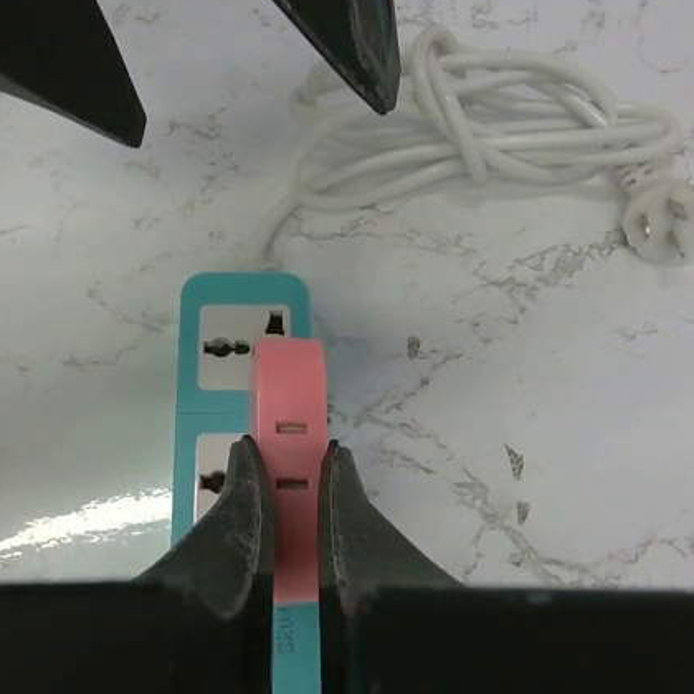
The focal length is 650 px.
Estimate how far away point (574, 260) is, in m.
0.29
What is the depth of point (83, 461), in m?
0.25
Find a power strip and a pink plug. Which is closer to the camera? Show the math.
Power strip: pixel (232, 309), depth ≈ 24.1 cm
Pink plug: pixel (289, 394), depth ≈ 15.3 cm
Depths: 15.3 < 24.1
Closer: pink plug
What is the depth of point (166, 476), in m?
0.25
